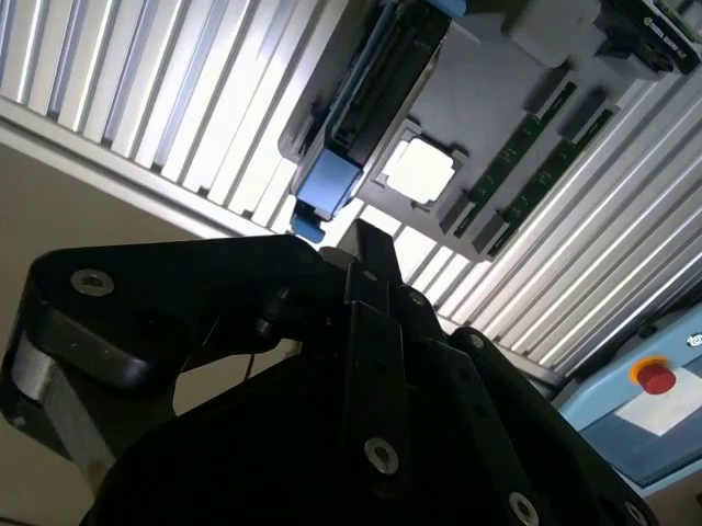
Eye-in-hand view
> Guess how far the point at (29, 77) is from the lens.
about 12.3 inches
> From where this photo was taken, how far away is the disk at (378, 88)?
about 7.0 inches
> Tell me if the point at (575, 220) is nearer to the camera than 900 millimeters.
yes
